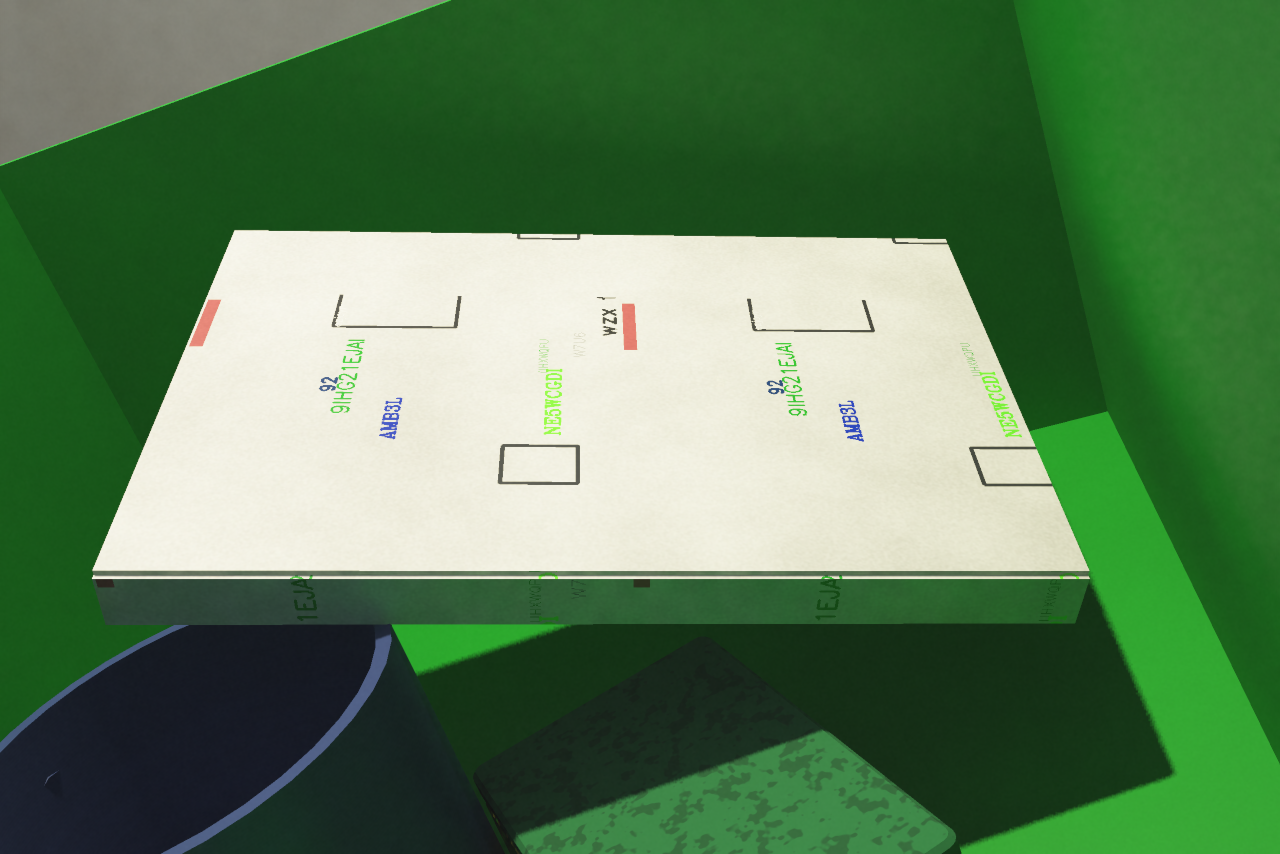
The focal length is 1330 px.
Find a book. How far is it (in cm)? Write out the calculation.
Location: (588, 440)
Endpoints: (152, 427), (1026, 427)
Apparent span = 1026 - 152 = 874 px
Physical span ≈ 17.6 cm
Distance from the camera = focal length · physical span / apparent span = 1330 · 17.6 / 874 = 26.8 cm
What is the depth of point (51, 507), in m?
0.378
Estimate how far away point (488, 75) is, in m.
0.362
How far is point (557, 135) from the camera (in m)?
0.367
